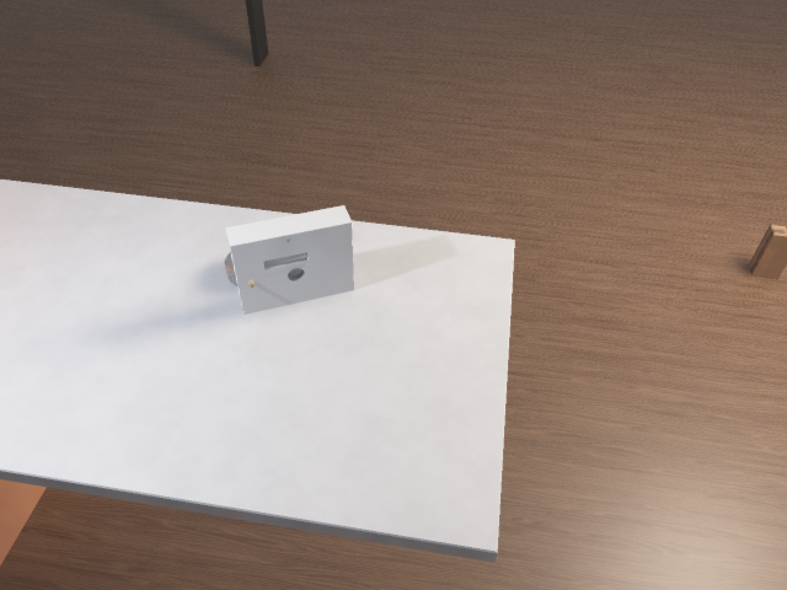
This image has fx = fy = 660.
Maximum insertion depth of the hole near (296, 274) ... 1.4 centimeters
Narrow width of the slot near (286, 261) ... 1.9 centimeters
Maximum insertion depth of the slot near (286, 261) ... 0.8 centimeters
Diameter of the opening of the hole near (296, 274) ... 2.8 centimeters
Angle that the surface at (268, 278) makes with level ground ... 90 deg
